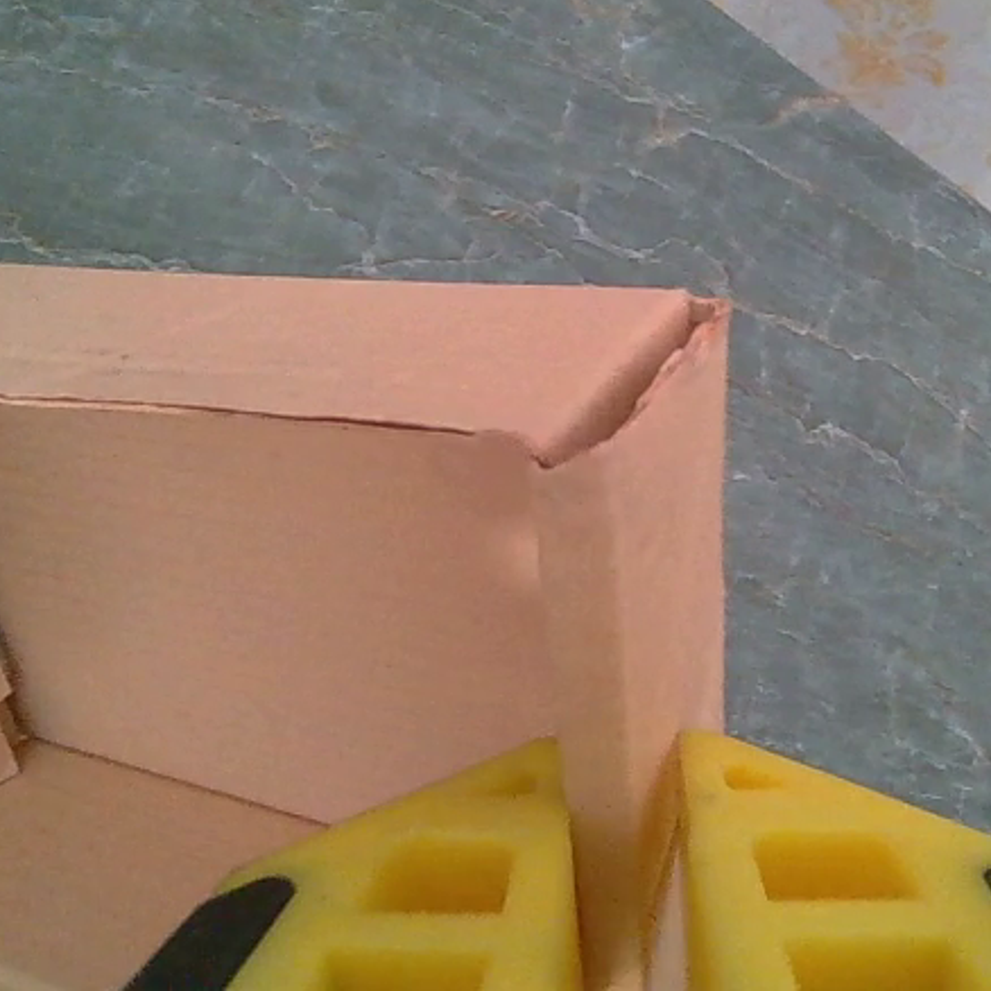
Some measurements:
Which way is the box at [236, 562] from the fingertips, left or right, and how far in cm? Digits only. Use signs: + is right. -6.3
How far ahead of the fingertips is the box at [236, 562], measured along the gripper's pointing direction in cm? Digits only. 4.9
